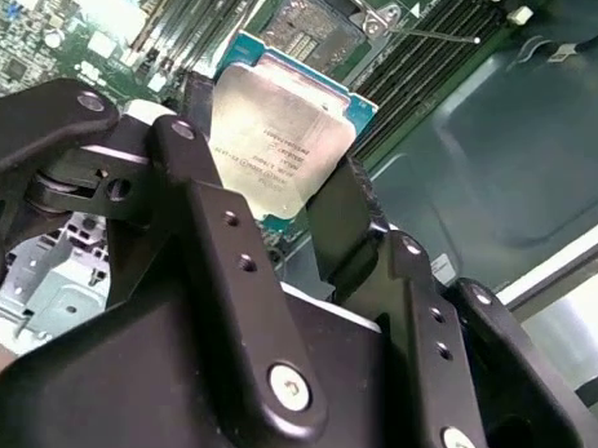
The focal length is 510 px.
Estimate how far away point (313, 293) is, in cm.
32.3
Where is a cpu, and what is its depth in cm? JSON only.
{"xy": [273, 146], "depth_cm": 15.1}
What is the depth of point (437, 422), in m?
0.07
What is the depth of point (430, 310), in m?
0.10
